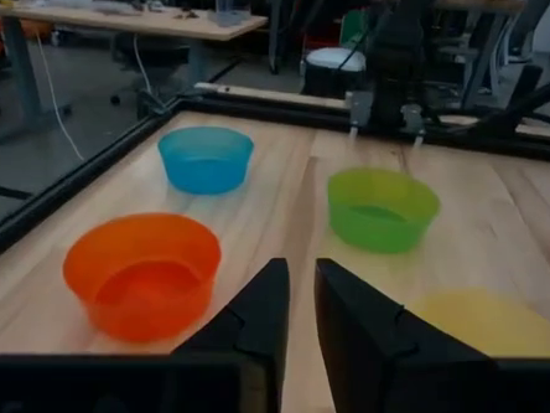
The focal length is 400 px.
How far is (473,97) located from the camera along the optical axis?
2.488 meters

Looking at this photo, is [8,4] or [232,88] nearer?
[232,88]

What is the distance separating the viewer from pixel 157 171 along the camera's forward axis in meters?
0.546

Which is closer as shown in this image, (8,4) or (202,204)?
(202,204)

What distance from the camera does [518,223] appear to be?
1.628 ft

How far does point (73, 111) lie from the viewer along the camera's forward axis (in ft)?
10.809

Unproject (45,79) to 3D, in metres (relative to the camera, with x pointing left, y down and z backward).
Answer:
(2.272, -1.248, -3.929)

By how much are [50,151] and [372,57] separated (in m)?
2.602

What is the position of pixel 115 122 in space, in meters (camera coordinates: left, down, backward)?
(1.260, -0.665, -3.161)

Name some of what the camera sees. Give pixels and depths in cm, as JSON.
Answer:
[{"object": "orange bowl", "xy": [141, 272], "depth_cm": 36.8}]

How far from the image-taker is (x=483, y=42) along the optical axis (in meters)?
2.329

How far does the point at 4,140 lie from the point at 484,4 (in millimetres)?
3077

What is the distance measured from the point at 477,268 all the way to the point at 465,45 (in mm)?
2763

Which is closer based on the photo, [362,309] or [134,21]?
[362,309]

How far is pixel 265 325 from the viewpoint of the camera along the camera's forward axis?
0.223 feet

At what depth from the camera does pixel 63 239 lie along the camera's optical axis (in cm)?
40.4

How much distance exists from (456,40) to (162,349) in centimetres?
301.8

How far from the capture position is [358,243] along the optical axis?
0.426 metres
